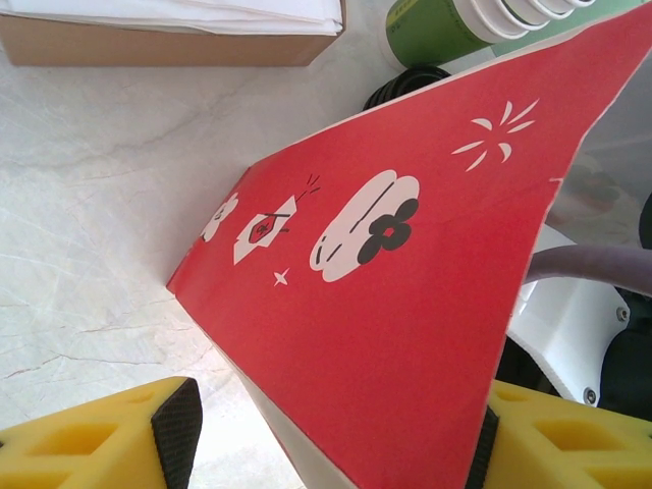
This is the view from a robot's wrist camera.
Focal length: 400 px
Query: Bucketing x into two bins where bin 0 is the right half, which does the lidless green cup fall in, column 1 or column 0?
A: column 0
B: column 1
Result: A
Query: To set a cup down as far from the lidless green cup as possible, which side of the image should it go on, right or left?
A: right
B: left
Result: B
